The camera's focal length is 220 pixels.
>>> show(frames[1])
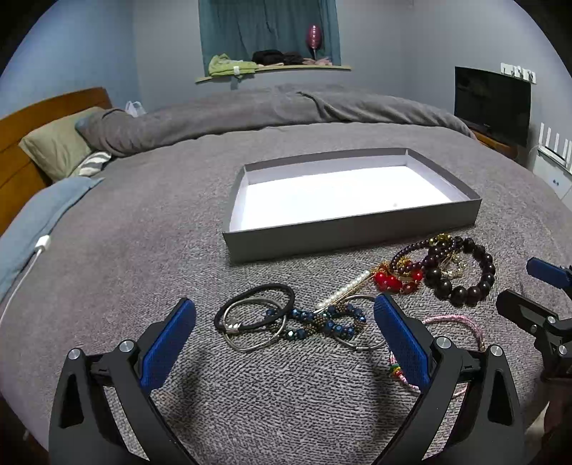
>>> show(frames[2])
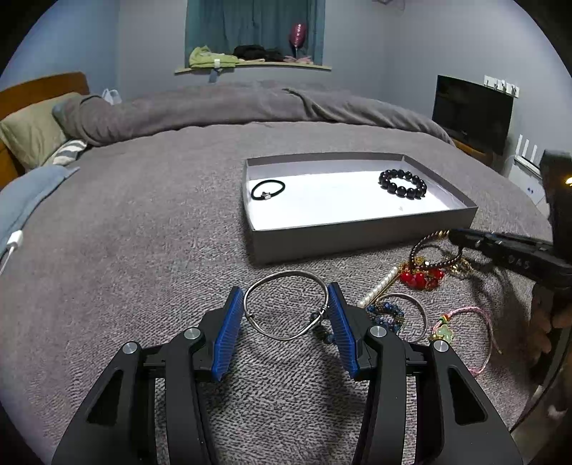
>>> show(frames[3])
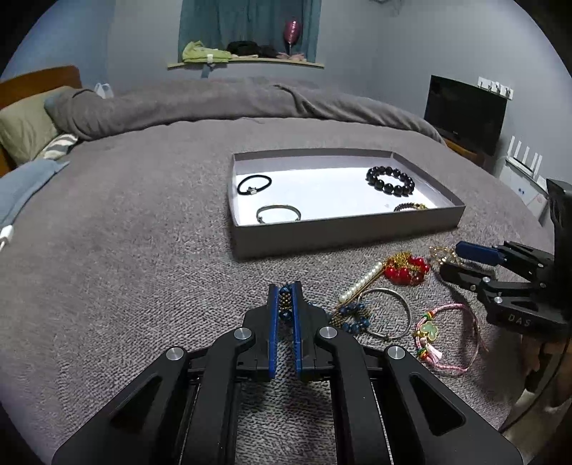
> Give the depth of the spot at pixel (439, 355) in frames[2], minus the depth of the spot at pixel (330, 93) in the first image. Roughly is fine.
-66 cm.
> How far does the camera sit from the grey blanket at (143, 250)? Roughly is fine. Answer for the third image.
Approximately 18 cm.
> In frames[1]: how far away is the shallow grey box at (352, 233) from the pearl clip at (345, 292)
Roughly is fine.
Approximately 6 cm.
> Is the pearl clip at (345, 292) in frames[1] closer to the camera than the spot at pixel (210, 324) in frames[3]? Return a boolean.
False
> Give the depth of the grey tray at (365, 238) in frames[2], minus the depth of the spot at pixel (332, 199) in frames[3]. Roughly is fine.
-8 cm.
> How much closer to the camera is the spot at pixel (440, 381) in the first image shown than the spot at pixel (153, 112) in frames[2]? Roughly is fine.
58 cm.
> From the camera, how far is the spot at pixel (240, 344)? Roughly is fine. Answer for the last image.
Approximately 7 cm.
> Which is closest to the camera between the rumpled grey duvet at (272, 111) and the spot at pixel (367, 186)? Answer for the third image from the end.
The spot at pixel (367, 186).
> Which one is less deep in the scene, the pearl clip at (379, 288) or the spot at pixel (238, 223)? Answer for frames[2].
The pearl clip at (379, 288).
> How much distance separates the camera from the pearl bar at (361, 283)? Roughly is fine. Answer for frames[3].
Approximately 17 cm.
